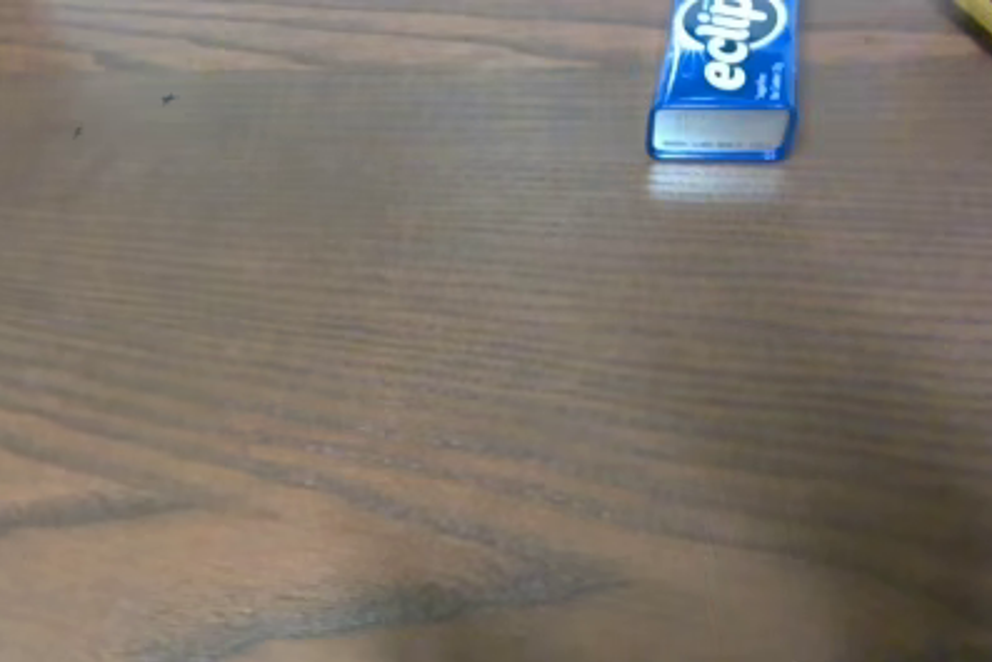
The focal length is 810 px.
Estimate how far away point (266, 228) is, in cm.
26.6
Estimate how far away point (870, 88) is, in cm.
24.1
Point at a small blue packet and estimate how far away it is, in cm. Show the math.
Location: (725, 91)
Edges: (663, 81), (795, 81)
Apparent span = 795 - 663 = 132 px
True span: about 3.5 cm
Depth = focal length * true span / apparent span = 810 * 3.5 / 132 = 21.5 cm
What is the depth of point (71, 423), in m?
0.243
